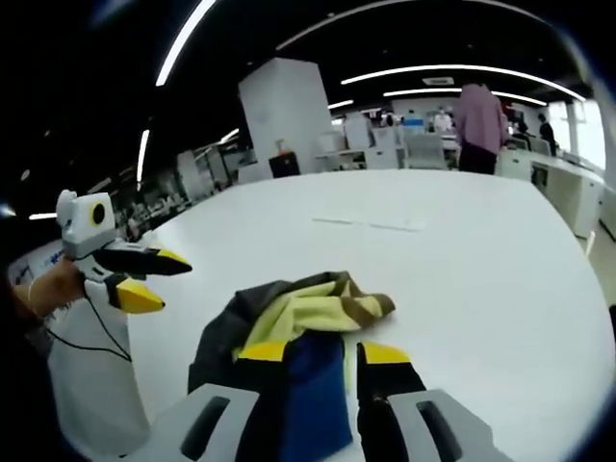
Prompt: Report the depth value at point [278, 86]. [centimetres] Leave out the unit.
Response: 232

Prompt: Report the depth value at point [308, 133]. [centimetres] Leave out the unit.
Response: 287

Prompt: Report the depth value at point [449, 100]. [centimetres] Leave out the unit.
Response: 354

Prompt: Report the depth value at point [295, 286]. [centimetres] Leave out the unit.
Response: 23

Prompt: Report the depth value at point [221, 355]. [centimetres] Leave out the unit.
Response: 19

Prompt: Report the depth value at point [425, 87]. [centimetres] Leave out the unit.
Response: 360

Prompt: How much distance separates the camera from point [207, 234] (centimetres)? Leave out the unit.
Response: 72

